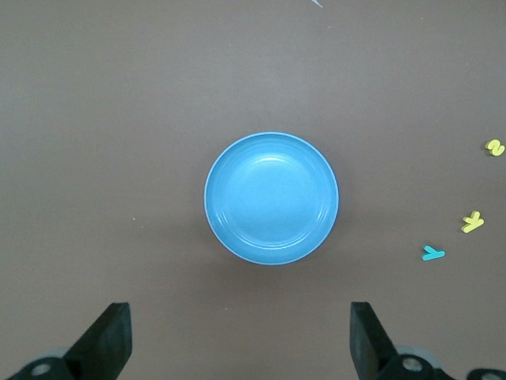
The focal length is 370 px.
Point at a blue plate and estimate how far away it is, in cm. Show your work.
Pixel: (272, 191)
Edges: (204, 198), (338, 198)
Apparent size = 338 - 204 = 134 px
True size ≈ 19.6 cm
Depth = focal length × true size / apparent size = 370 × 19.6 / 134 = 54.1 cm
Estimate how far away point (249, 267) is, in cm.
58.0
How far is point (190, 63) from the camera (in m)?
0.56
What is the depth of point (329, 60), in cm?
55.4
